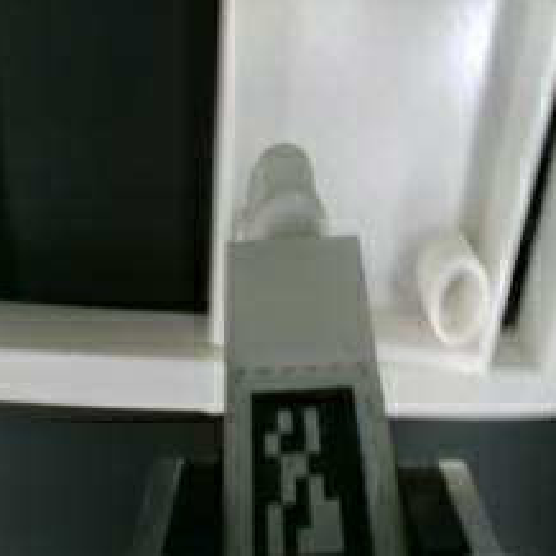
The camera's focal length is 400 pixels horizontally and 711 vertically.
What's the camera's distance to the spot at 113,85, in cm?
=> 21.3 centimeters
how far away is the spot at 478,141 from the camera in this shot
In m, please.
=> 0.227 meters
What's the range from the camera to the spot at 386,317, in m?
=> 0.242 meters
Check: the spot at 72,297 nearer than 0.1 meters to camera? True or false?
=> false
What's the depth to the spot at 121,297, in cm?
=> 24.3 centimeters
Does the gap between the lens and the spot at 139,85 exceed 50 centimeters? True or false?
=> false
